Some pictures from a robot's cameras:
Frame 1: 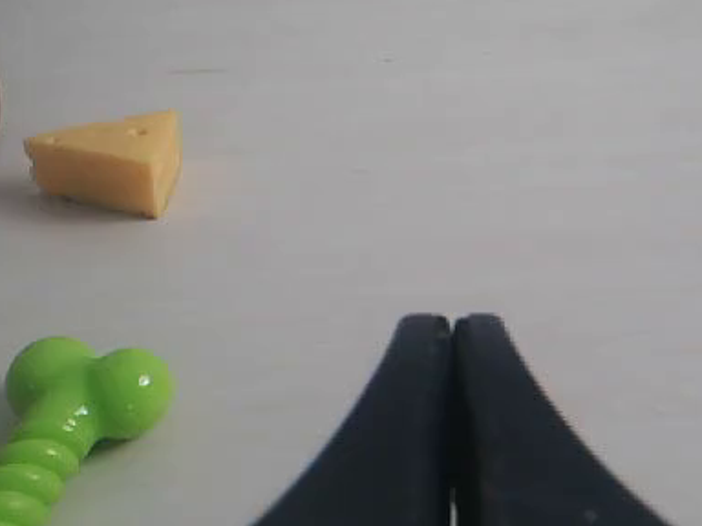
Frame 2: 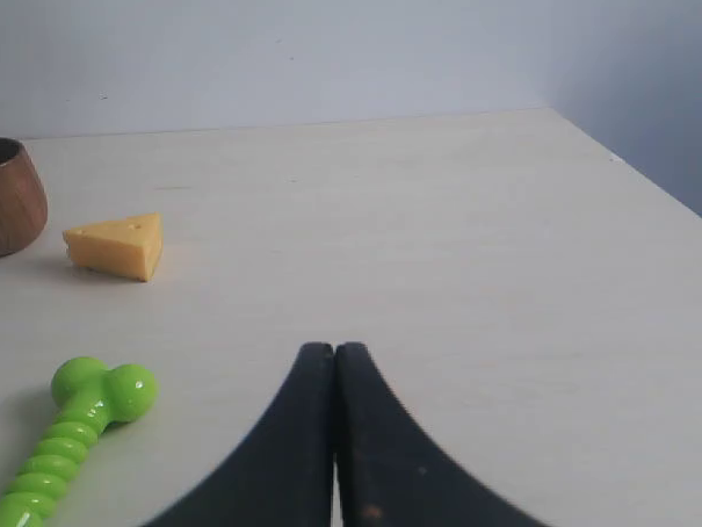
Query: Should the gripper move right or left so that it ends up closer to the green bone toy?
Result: left
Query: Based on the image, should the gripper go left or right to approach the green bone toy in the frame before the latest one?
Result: left
